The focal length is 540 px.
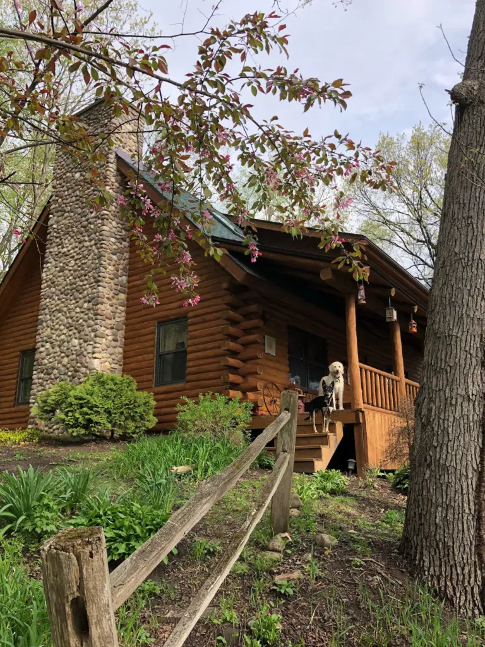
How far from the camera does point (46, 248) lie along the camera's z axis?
49.7 feet

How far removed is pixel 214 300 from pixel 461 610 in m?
8.23

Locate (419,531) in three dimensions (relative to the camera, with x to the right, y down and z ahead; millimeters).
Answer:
(1362, 1606, 4168)

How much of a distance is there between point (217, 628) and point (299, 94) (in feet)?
14.2

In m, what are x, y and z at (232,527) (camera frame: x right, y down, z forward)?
(-0.10, 1.95, 5.16)

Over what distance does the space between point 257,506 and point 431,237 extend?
23132 mm

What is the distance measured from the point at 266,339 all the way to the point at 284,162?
6243 mm

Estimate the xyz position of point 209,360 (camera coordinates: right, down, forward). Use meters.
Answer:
(-0.67, 0.76, 11.07)

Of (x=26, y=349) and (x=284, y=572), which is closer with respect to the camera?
(x=284, y=572)

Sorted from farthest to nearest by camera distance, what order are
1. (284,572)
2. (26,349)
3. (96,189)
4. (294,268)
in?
(26,349), (294,268), (96,189), (284,572)

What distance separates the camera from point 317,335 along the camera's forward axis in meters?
13.3

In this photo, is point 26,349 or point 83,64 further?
point 26,349

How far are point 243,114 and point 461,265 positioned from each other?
2.28 metres

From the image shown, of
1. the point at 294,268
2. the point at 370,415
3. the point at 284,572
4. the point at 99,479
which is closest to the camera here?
the point at 284,572

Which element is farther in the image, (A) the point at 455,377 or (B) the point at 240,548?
(A) the point at 455,377

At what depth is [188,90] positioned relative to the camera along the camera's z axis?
4.44 metres

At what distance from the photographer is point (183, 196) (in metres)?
14.5

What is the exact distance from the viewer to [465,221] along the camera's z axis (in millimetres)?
4691

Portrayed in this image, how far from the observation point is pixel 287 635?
354 centimetres

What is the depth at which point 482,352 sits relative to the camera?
4.35 meters

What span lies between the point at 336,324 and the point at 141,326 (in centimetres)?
470

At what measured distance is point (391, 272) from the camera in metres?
10.1

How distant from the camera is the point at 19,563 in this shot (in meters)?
4.18
